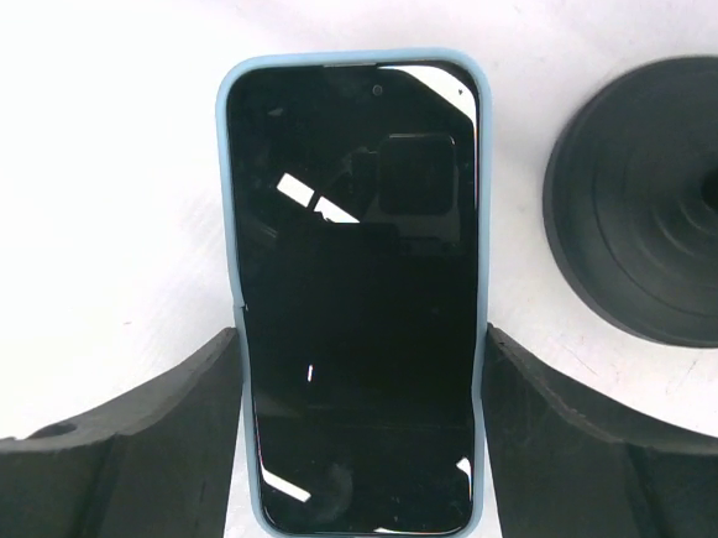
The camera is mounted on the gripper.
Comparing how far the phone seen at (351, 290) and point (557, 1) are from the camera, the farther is point (557, 1).
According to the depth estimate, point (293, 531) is 152 millimetres from the camera.
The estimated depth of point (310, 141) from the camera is 132 millimetres.
